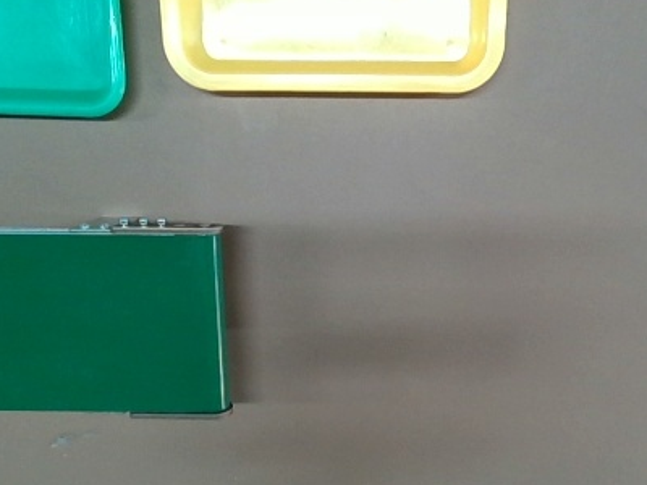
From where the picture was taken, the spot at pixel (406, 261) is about 551 mm away.
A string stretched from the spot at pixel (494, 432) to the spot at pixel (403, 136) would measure 290 mm.
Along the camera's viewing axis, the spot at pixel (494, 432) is 576 mm out.
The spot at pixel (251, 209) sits 554 mm from the camera.
